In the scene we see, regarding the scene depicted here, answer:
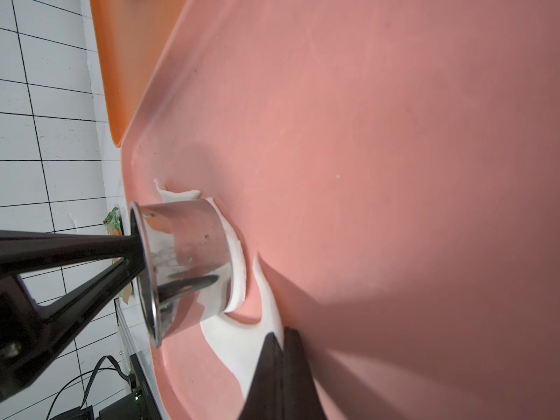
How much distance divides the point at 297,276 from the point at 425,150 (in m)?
0.058

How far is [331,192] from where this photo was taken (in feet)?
0.239

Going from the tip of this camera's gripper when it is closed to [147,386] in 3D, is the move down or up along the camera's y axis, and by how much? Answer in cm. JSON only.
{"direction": "down", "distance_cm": 21.0}

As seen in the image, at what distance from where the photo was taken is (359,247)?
0.069 metres

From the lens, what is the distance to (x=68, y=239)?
123 mm

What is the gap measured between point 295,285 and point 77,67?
2.239 ft

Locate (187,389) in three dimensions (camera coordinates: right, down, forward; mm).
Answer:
(-86, 156, 220)

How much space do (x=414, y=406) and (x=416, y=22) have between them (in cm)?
9.0

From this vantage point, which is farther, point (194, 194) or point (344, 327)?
point (194, 194)

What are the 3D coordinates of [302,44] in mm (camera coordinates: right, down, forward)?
(7, -49, 75)

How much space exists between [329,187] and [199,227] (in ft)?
0.219

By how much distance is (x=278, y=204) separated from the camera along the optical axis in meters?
0.091

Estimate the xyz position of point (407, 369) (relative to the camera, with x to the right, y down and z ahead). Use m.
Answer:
(0.035, 0.041, 0.064)

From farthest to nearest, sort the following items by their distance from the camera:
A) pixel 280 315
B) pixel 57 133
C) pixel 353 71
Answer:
pixel 57 133
pixel 280 315
pixel 353 71

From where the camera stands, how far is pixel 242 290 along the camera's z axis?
0.379 feet

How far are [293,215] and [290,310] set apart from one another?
37 mm

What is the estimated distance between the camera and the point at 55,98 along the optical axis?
49.7cm

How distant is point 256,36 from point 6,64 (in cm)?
64.9

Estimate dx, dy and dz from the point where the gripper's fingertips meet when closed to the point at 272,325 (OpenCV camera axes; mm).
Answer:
(-5, -6, 2)

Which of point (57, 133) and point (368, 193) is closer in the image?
point (368, 193)

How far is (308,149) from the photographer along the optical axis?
0.077m

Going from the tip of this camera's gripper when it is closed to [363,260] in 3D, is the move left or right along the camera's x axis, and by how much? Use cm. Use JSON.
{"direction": "right", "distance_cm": 2.3}

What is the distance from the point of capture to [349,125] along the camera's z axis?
66mm

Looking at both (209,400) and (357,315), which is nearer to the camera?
(357,315)

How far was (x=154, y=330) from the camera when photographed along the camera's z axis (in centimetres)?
10.4

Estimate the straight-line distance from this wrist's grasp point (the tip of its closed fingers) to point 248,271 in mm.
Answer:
34

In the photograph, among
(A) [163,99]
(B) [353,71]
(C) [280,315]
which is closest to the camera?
(B) [353,71]
